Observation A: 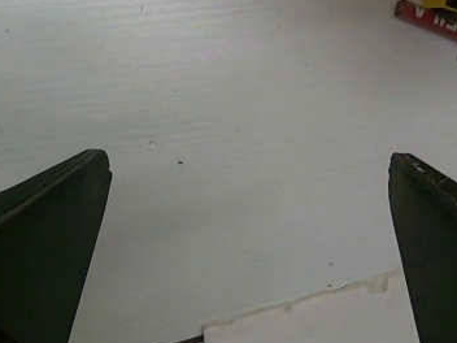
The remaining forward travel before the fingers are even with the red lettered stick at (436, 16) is 19.2 cm.
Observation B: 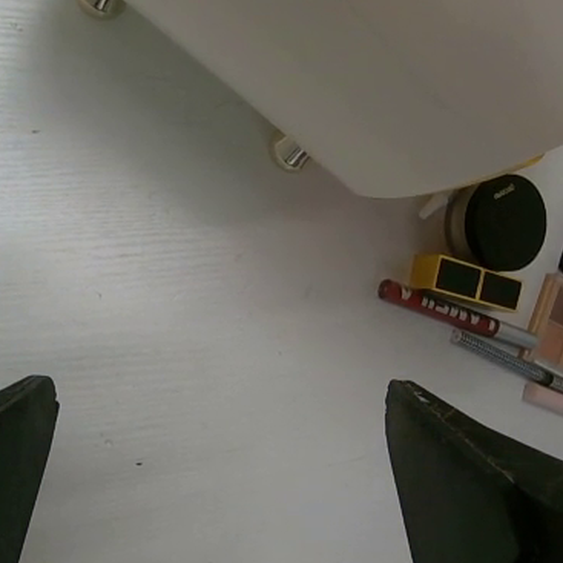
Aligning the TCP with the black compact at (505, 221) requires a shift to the right.
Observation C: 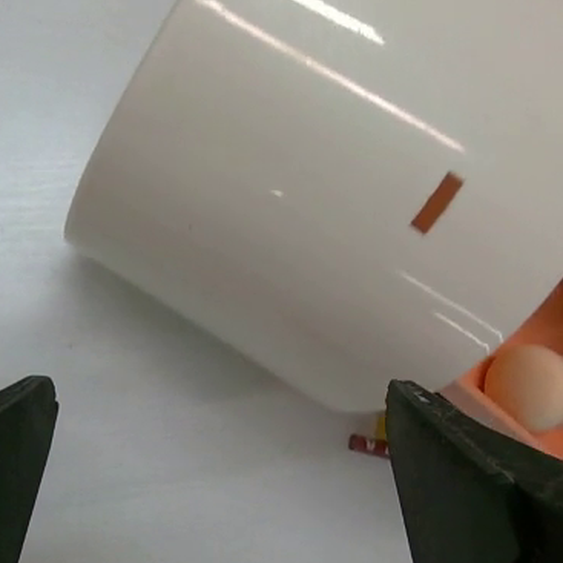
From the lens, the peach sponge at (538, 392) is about 26.4 cm away.
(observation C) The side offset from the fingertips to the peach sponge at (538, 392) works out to 13.8 cm to the right.
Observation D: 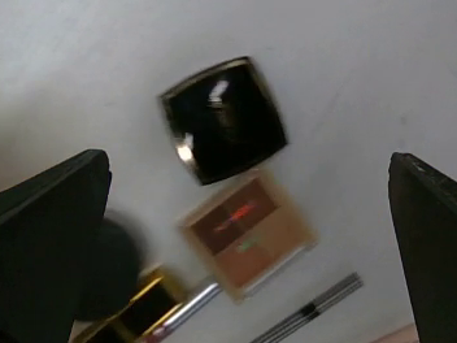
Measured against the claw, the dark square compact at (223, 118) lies left.
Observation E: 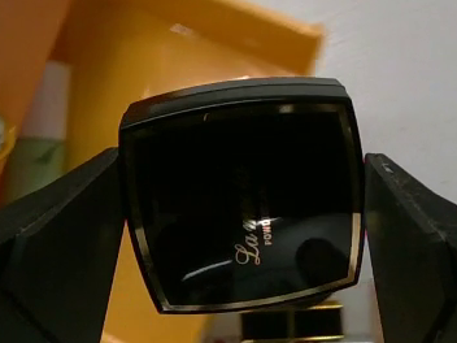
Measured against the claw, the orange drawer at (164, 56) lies left.
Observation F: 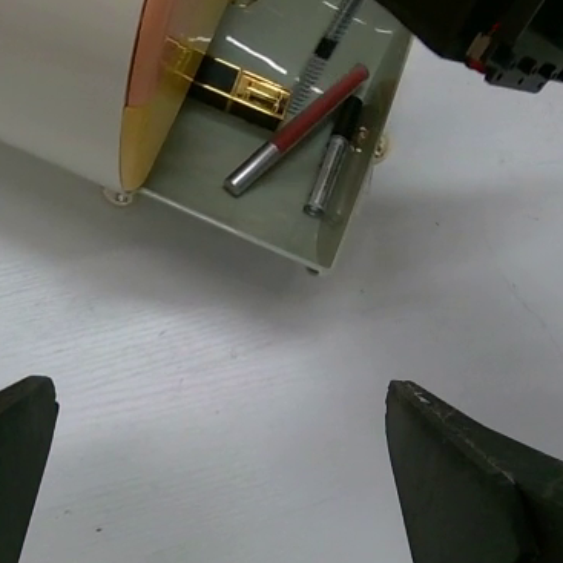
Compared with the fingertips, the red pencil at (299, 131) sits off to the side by 4.4 cm to the right.
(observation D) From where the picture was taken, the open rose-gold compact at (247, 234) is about 32.8 cm away.
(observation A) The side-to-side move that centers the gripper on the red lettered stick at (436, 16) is 12.4 cm to the right.
